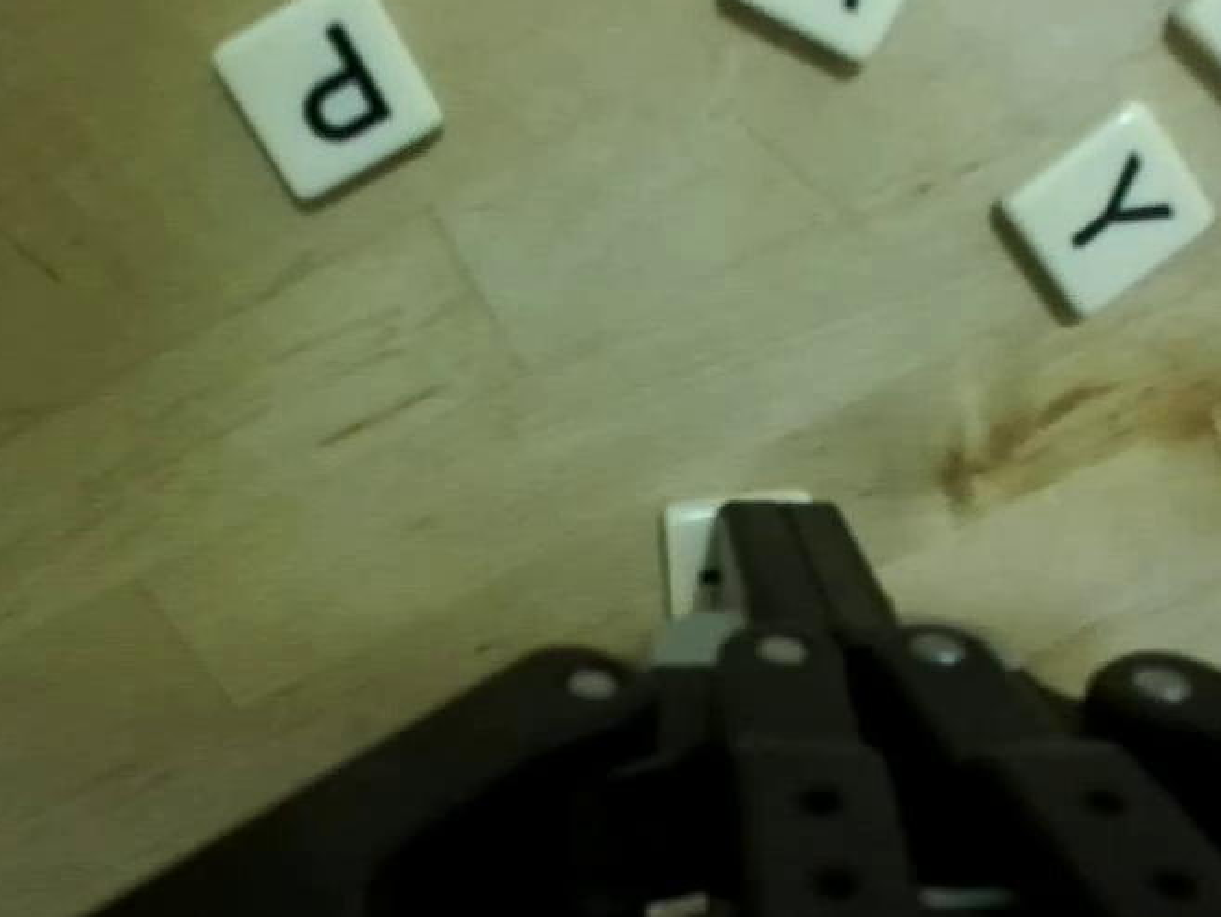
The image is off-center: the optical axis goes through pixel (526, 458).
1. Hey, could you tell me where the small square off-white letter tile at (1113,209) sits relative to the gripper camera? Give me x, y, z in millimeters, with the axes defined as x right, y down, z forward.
68, -29, 157
